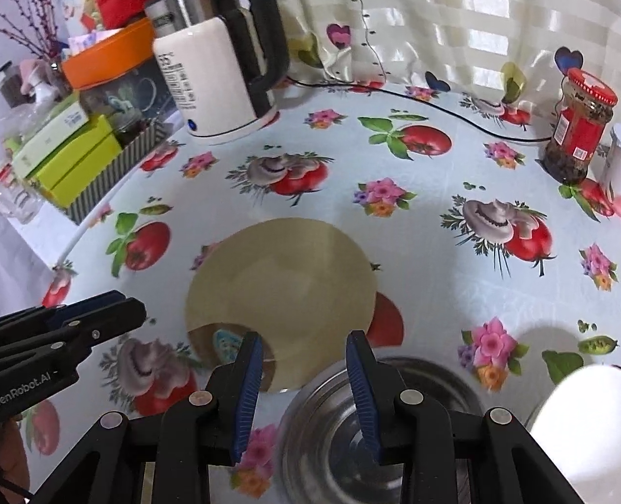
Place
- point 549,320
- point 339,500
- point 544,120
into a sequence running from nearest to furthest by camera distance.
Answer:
point 339,500, point 549,320, point 544,120

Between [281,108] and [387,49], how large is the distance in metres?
0.19

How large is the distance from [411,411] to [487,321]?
0.17m

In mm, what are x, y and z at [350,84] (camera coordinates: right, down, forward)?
(69, -279, 446)

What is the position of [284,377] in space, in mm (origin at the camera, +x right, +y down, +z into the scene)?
(-17, 83, 188)

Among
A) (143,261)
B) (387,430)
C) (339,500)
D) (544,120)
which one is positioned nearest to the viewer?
(387,430)

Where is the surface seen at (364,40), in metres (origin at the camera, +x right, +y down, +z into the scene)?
(0.082, -0.312, 0.362)

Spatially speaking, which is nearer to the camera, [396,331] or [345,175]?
[396,331]

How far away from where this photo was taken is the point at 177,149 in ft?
1.38

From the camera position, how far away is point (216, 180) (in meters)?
0.35

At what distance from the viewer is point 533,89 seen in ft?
0.98

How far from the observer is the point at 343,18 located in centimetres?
36.4

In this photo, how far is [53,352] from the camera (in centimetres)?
8.8

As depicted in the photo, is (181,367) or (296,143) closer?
(181,367)

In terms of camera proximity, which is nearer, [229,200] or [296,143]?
[229,200]

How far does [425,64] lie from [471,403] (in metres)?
0.45

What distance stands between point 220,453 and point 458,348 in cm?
18.7

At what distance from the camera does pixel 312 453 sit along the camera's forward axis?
155 mm

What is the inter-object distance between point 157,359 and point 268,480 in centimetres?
13.8

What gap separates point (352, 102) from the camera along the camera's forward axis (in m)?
0.41

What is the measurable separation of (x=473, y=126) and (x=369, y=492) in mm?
423

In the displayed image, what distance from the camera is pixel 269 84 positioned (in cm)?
33.8

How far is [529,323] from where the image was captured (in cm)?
19.1
